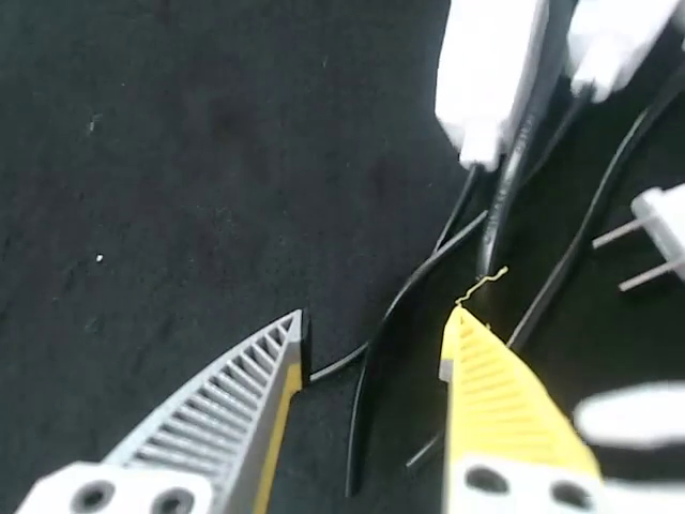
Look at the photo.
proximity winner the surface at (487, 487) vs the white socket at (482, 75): The surface at (487, 487)
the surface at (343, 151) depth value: 15.5 centimeters
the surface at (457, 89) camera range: 12.2 centimeters
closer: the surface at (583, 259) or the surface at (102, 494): The surface at (102, 494)
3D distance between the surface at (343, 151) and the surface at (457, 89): 4.4 centimeters
